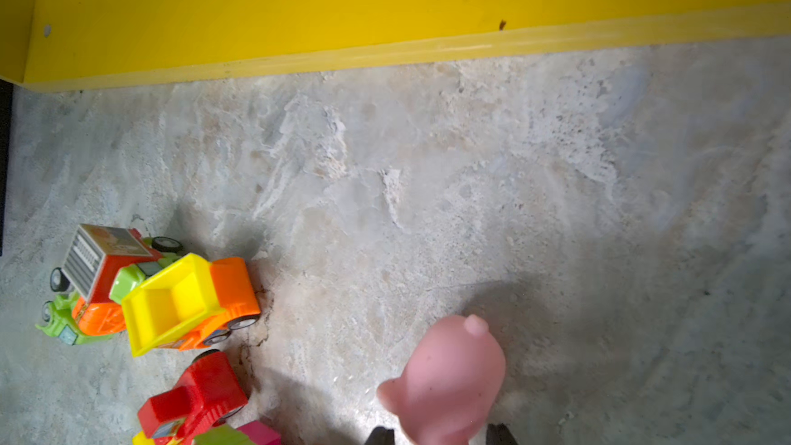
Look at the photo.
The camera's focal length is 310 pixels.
> fingers to the sixth pig at (450,384) how far
Measure in millimetres. Tell me briefly.
I'd put it at 19 mm.
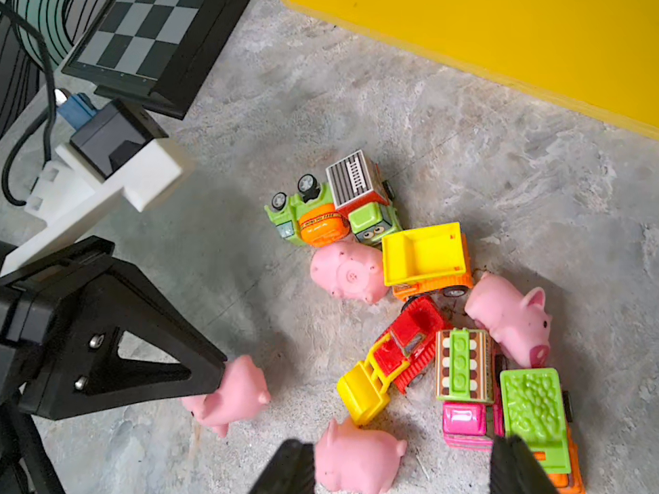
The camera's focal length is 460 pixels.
> fingers to the loose pig at (356,459) how far
Measure in millimetres. Tell me briefly.
I'd put it at 136 mm.
